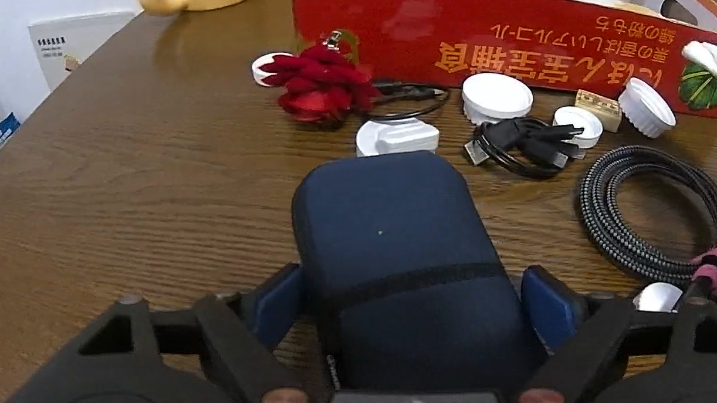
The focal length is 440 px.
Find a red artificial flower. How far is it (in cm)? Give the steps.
Position in the image: (324, 86)
Endpoints: (283, 55), (348, 112)
Size in pixels = √((348 − 283)² + (112 − 55)²) = 86 px
Actual size ≈ 4.5 cm
Depth = focal length × actual size / size in pixels = 440 × 4.5 / 86 = 23.0 cm
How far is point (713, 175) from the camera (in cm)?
23.3
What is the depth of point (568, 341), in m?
0.078
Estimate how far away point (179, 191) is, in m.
0.199
